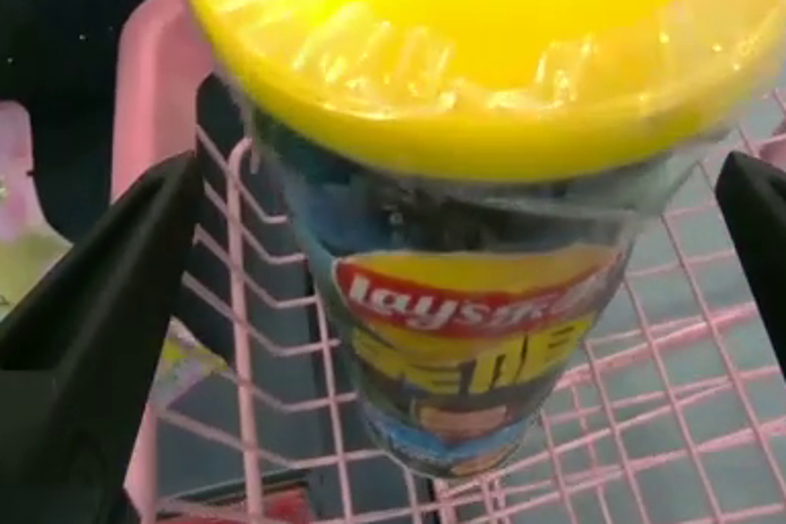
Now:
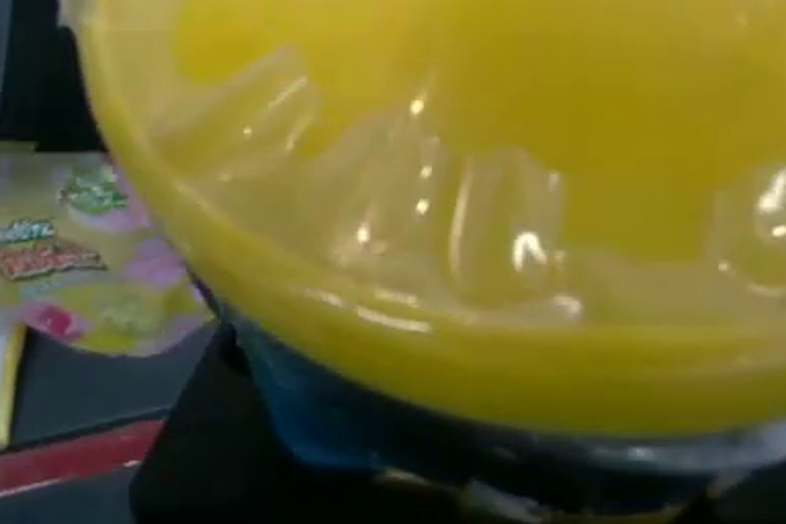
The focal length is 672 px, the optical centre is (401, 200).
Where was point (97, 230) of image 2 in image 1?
out of view
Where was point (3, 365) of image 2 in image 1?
out of view
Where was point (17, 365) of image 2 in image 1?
out of view
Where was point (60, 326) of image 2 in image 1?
out of view
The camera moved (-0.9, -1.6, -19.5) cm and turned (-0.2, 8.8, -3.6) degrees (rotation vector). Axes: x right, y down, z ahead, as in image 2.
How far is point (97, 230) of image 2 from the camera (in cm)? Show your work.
Match in image 1: out of view, so can't triangulate
Depth: about 41.6 cm
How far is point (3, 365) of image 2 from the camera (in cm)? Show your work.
Match in image 1: out of view, so can't triangulate
Depth: about 52.5 cm
